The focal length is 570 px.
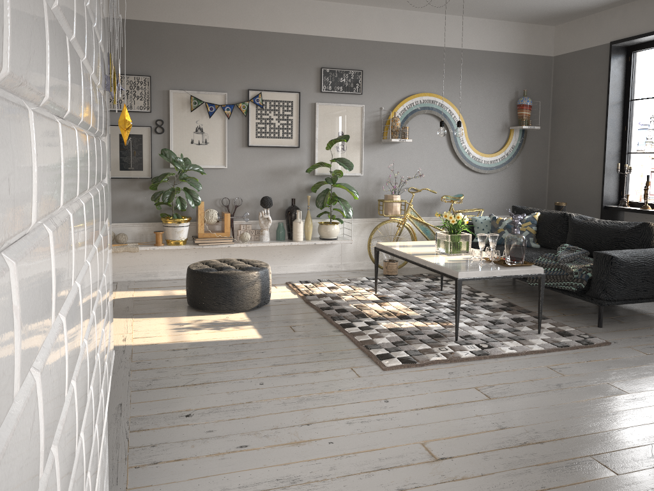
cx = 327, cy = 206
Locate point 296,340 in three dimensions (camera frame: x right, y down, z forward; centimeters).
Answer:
(-22, 94, 397)

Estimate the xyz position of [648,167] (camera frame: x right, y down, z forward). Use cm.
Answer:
(2391, -295, 4202)

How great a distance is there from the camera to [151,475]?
7.40 ft

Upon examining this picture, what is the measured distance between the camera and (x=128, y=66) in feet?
18.5

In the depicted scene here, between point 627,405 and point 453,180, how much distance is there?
4.14 meters

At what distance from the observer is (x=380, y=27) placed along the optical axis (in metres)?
6.44

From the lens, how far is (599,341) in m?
3.99

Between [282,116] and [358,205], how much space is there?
52.9 inches

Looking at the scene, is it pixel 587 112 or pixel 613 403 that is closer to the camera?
pixel 613 403

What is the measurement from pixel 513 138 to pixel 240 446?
18.6ft

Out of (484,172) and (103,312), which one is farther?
(484,172)

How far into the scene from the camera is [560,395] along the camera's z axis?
310 cm

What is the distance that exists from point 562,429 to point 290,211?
12.7 feet

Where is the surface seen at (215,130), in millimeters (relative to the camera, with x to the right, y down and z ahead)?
(-1170, -805, 5930)

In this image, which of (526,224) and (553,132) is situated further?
(553,132)

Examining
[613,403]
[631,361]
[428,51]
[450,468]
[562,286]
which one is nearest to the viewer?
[450,468]

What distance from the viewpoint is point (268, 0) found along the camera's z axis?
6015mm

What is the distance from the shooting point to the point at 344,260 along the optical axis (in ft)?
21.4

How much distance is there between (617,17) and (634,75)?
668 millimetres

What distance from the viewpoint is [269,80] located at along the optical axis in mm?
6090

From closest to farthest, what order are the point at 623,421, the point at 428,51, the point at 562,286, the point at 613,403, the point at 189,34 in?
the point at 623,421 < the point at 613,403 < the point at 562,286 < the point at 189,34 < the point at 428,51

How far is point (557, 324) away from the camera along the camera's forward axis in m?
4.40

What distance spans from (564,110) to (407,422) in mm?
5463
